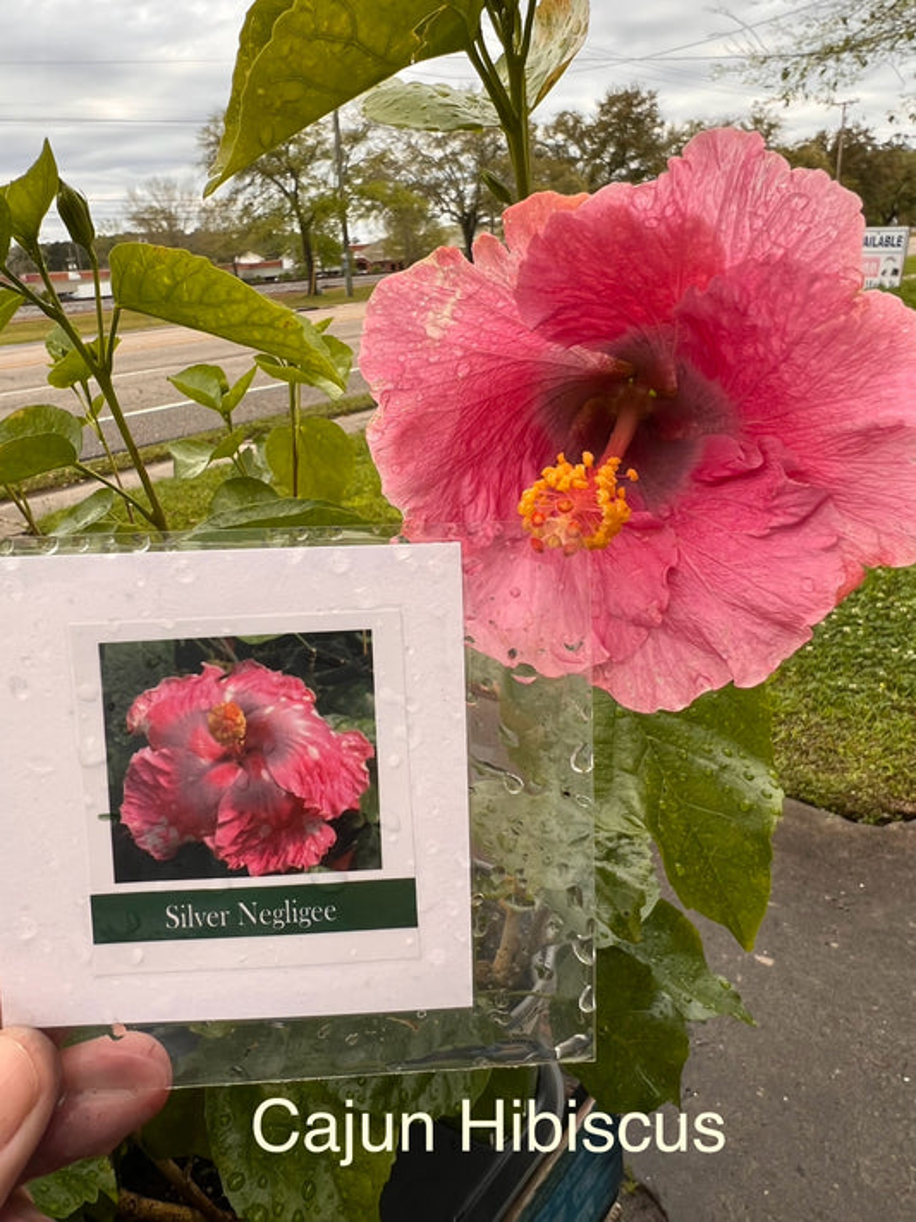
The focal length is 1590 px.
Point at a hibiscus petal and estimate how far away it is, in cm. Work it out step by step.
Position in the image: (683, 239)
Endpoints: (518, 294), (841, 188)
Span in the image = √((841 − 518)² + (294 − 188)²) = 340 px
Actual span ≈ 7.8 cm
Distance from the camera = focal length × actual span / span in the image = 1590 × 7.8 / 340 = 36.5 cm
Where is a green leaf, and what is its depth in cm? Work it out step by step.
Position in the image: (698, 798)
Endpoints: (602, 695), (753, 939)
Span in the image = √((753 − 602)² + (939 − 695)²) = 287 px
Actual span ≈ 7.7 cm
Distance from the camera = focal length × actual span / span in the image = 1590 × 7.7 / 287 = 42.7 cm
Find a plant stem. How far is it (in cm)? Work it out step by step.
Position in the image: (131, 447)
Endpoints: (97, 363), (164, 531)
Span in the image = √((164 − 97)² + (531 − 363)²) = 181 px
Actual span ≈ 5.4 cm
Distance from the camera = focal length × actual span / span in the image = 1590 × 5.4 / 181 = 47.4 cm
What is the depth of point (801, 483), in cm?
38.4
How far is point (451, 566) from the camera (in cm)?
36.4
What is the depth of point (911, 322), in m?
0.37
